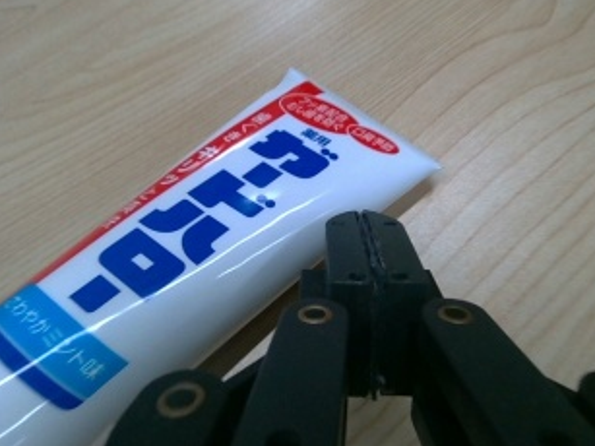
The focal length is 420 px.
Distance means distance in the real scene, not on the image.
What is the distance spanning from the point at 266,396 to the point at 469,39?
5.83 inches

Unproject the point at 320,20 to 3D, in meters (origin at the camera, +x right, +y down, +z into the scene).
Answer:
(0.009, -0.079, 0.163)

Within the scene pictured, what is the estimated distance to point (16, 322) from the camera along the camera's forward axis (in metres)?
0.091

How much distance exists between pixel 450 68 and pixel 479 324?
110mm

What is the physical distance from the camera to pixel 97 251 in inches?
3.98

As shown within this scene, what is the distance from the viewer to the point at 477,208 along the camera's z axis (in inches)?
4.91

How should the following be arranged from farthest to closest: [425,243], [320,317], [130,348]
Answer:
[425,243] > [130,348] > [320,317]

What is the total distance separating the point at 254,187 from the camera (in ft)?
0.363

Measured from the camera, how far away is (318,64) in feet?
0.506

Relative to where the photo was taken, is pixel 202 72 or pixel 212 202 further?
pixel 202 72

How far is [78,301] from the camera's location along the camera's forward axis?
93 millimetres

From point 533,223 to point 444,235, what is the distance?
0.087 feet

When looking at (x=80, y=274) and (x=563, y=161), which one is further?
(x=563, y=161)

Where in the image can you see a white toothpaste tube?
(196,253)

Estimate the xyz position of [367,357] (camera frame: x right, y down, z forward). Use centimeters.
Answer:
(1.3, 2.5, 7.6)

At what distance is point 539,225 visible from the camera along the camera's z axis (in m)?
0.120

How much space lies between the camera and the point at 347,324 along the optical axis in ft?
0.223

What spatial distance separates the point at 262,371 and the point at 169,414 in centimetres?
1.3
